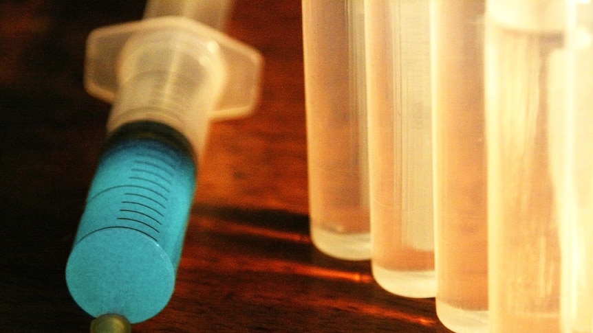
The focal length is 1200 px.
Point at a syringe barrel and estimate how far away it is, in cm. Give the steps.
Position in the image: (133, 223)
Edges: (110, 312), (159, 124)
Size in the image = √((159 - 110)² + (312 - 124)²) = 194 px
Real size ≈ 2.9 cm
Distance = focal length × real size / size in the image = 1200 × 2.9 / 194 = 17.9 cm
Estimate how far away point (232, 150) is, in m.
0.24
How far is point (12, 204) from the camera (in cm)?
21.3
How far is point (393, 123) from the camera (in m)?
0.18
